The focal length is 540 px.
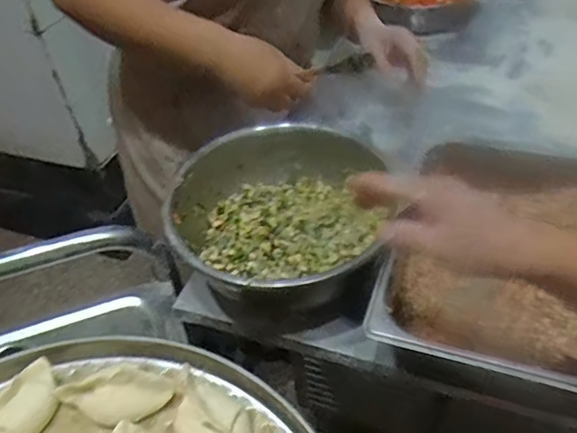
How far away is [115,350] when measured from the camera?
545 mm

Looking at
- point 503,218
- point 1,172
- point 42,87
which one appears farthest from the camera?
point 1,172

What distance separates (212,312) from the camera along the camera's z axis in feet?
2.101

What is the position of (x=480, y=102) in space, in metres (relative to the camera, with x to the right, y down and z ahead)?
(0.320, -0.190, 0.892)

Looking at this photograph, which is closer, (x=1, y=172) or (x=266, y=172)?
(x=266, y=172)

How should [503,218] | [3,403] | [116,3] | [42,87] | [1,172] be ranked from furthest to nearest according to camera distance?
1. [1,172]
2. [42,87]
3. [116,3]
4. [3,403]
5. [503,218]

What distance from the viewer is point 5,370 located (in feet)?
1.778

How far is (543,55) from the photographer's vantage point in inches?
39.68

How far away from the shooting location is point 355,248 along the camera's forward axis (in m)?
0.582

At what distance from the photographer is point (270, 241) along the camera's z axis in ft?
2.127

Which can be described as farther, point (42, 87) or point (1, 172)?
point (1, 172)

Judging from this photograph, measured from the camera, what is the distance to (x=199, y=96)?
0.753 m

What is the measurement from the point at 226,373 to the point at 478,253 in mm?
267

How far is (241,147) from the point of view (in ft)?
2.369

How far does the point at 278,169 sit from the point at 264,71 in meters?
0.135

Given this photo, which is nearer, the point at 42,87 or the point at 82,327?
the point at 82,327

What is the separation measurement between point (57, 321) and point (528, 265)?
0.585 metres

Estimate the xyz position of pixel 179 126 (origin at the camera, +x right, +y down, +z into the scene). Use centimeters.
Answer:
(-16.5, -13.6, 80.9)

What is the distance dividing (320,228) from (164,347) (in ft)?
0.731

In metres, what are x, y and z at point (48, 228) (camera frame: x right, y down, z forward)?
(-0.922, 0.045, 2.057)

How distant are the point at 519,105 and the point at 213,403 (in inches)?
27.46

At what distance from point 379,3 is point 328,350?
29.29 inches

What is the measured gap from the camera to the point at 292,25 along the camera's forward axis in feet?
2.499
